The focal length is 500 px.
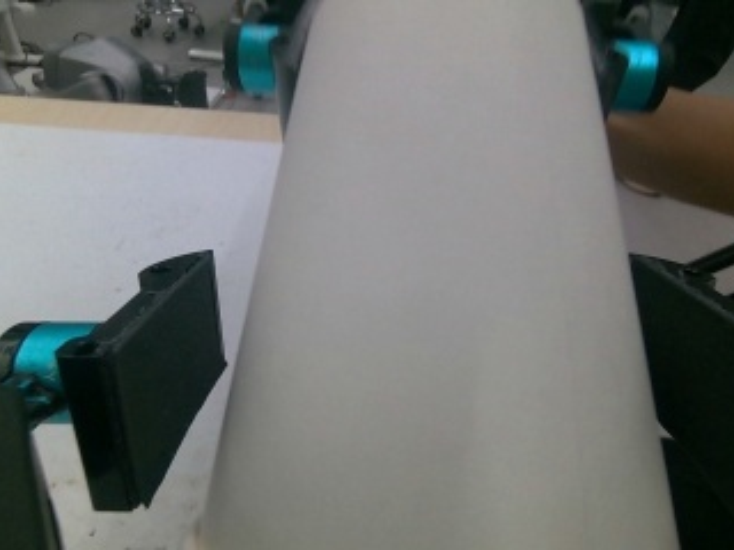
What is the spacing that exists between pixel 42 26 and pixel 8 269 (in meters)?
2.985

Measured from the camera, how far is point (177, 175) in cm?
43.1

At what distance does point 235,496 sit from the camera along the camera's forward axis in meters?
0.060

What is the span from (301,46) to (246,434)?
85 millimetres

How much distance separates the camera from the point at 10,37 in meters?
2.153

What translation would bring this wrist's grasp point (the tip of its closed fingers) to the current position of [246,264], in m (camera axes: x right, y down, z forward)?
(-0.094, -0.015, 0.233)

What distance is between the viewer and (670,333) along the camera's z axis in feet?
0.266

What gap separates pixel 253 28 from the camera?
0.381ft

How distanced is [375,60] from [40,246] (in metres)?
0.341

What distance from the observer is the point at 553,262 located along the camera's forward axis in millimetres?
68

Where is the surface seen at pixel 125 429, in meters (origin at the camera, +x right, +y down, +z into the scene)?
(-0.032, 0.021, 0.066)

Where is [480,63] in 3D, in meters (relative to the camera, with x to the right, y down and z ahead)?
(0.018, -0.034, 0.079)

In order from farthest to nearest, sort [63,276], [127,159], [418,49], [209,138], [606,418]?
[209,138] > [127,159] > [63,276] > [418,49] > [606,418]

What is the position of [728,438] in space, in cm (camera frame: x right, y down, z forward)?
(5.2, 2.4, 7.0)

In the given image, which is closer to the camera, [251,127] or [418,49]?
[418,49]

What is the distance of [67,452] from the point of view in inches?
8.95

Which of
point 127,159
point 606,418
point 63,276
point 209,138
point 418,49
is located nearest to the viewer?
point 606,418

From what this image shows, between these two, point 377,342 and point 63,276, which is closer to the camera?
point 377,342

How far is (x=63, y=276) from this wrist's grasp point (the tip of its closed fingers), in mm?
290

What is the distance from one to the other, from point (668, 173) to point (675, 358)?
266mm

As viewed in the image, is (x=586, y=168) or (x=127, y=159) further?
(x=127, y=159)

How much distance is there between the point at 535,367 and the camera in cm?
6.1

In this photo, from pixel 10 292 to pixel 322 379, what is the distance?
1.055 ft

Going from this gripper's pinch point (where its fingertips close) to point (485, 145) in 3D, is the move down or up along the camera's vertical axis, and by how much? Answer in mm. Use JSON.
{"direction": "up", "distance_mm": 27}

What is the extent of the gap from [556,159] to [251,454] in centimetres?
6.0

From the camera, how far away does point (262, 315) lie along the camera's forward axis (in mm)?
70

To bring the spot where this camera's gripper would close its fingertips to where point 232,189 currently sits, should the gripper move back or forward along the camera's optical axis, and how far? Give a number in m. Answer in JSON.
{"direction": "forward", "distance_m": 0.309}
